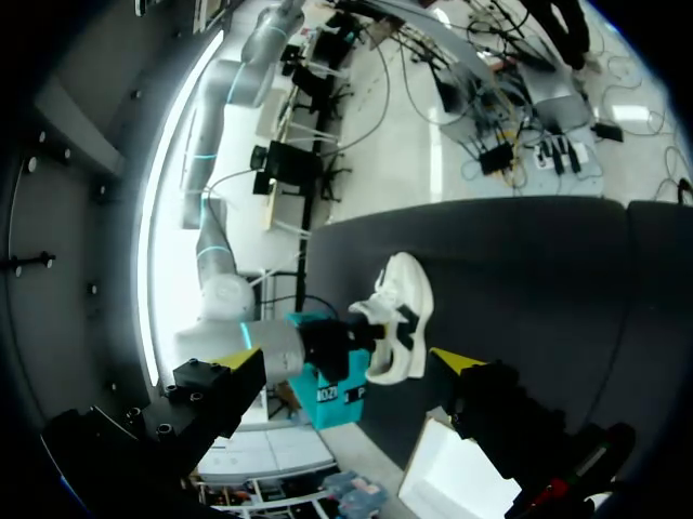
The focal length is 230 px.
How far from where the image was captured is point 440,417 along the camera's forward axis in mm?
292

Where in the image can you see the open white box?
(455, 488)

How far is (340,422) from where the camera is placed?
0.606 meters

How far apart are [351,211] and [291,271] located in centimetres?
148.4

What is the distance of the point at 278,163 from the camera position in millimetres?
2119

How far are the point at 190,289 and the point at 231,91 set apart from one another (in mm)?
3143

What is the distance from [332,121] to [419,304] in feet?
11.410

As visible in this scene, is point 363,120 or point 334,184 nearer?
point 363,120

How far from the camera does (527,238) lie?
0.279 metres

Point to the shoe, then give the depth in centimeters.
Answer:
(403, 324), 45.4 centimeters

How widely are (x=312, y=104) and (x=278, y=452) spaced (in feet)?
16.131

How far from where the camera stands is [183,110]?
221.9cm

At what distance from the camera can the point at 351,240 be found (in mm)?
781

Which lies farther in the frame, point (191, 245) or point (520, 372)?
point (191, 245)

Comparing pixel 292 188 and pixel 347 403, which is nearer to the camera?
pixel 347 403

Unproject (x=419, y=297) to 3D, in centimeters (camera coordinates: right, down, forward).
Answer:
(14.7, 6.6, 45.4)

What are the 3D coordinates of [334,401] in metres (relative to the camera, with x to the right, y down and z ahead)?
(-0.042, 0.399, 0.587)

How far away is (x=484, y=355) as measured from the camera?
0.331 meters

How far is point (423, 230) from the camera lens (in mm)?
488
